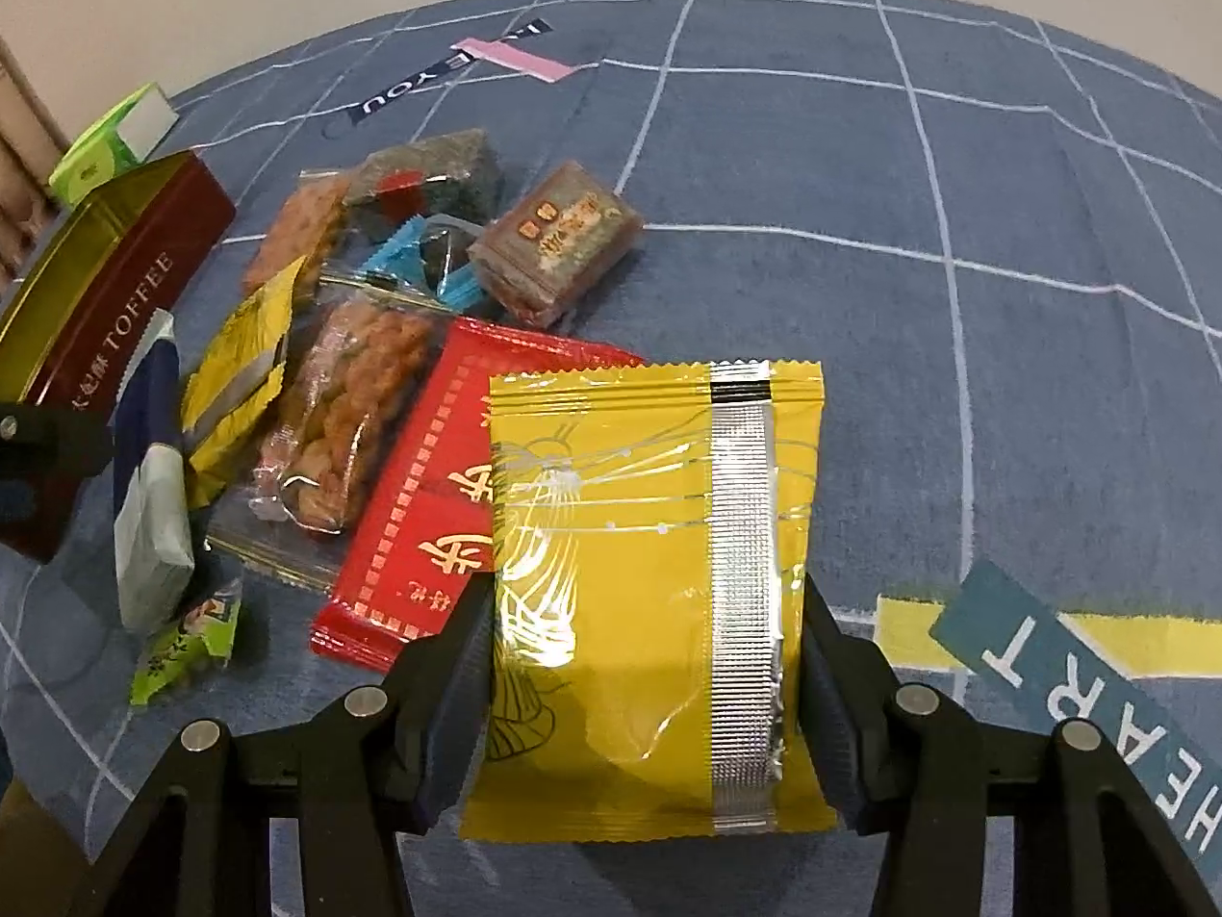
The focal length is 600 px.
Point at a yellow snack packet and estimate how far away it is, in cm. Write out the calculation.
Location: (652, 549)
Opposite edges: (496, 607), (805, 598)
Apparent size = sqrt((805 - 496)^2 + (607 - 598)^2) = 309 px
Actual size ≈ 5.5 cm
Distance from the camera = focal length * actual size / apparent size = 600 * 5.5 / 309 = 10.7 cm
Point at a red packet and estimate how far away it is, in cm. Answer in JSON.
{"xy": [420, 510], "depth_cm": 14.6}
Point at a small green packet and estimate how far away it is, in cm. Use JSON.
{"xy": [187, 641], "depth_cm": 13.2}
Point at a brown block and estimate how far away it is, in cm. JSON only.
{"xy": [562, 237], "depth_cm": 17.3}
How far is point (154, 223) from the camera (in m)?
0.219
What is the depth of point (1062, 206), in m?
0.191
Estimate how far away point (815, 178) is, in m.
0.210
